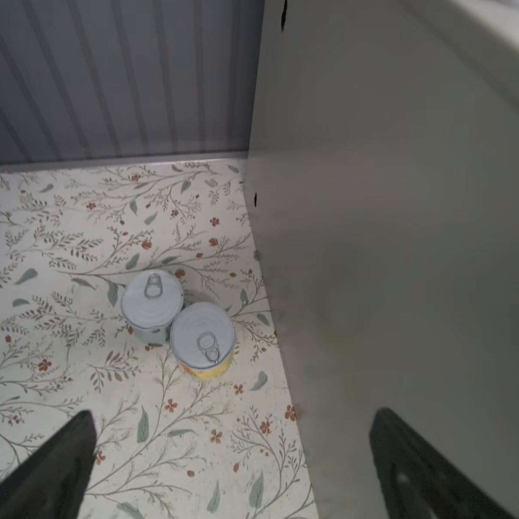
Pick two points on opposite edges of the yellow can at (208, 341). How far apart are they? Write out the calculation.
Physical size ≈ 7.3 cm
Edge pixels: (170, 335), (233, 346)
Size in pixels = sqrt((233 - 170)^2 + (346 - 335)^2) = 64 px
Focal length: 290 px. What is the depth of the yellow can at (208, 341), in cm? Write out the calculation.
Distance = focal length * physical size / size in pixels = 290 * 7.3 / 64 = 33.1 cm
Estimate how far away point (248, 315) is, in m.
0.414
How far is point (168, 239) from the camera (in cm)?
47.2
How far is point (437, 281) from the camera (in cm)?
12.3
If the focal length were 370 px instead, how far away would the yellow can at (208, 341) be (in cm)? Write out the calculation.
Distance = focal length * physical size / size in pixels = 370 * 7.3 / 64 = 42.2 cm
